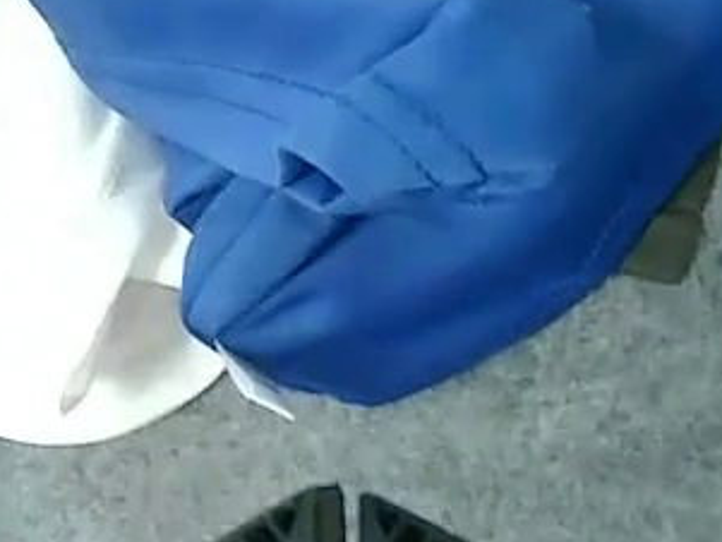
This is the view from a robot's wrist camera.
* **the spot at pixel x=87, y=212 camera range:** 243 mm
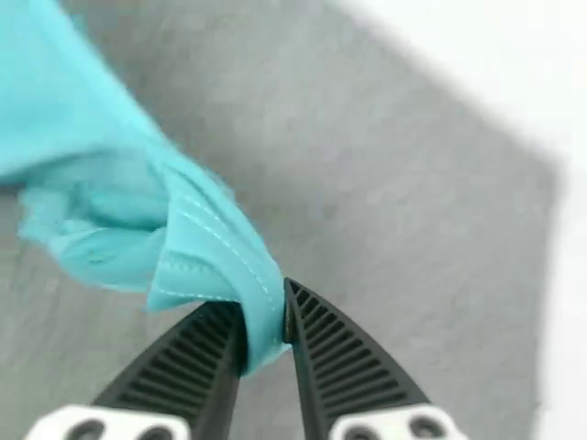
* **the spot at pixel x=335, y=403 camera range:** 83 mm
